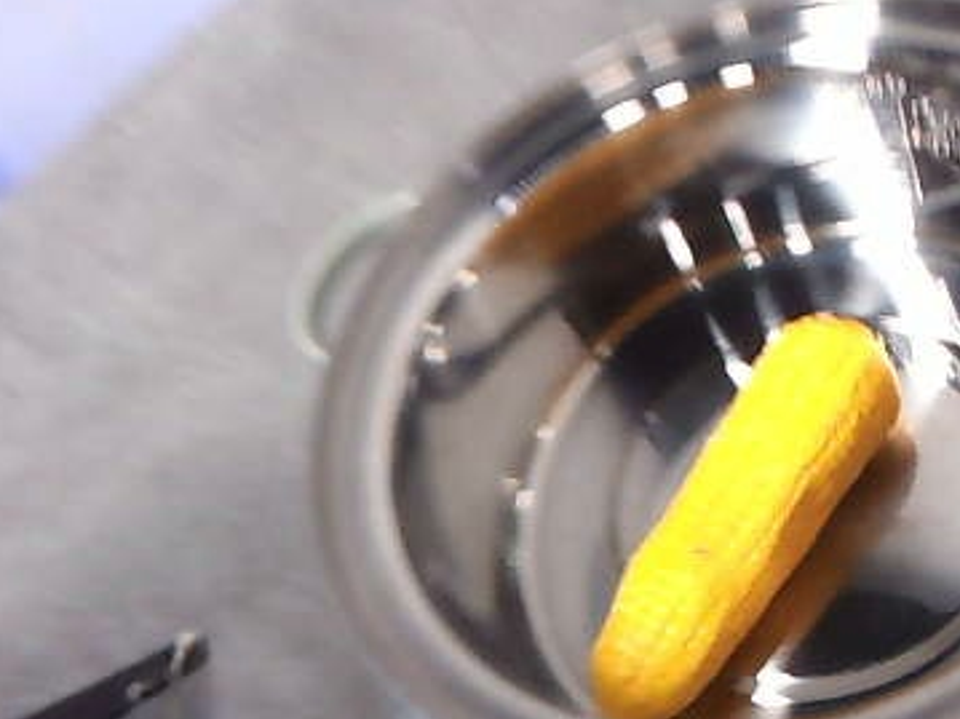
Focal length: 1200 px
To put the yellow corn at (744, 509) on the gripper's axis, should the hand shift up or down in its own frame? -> Down.
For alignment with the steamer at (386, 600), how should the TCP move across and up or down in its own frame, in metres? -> Left: 0.063 metres / down: 0.073 metres.
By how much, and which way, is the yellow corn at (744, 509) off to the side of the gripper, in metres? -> Right: 0.028 metres.
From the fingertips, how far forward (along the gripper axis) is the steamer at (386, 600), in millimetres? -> 148 millimetres.
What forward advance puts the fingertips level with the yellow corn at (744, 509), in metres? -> 0.180 metres.
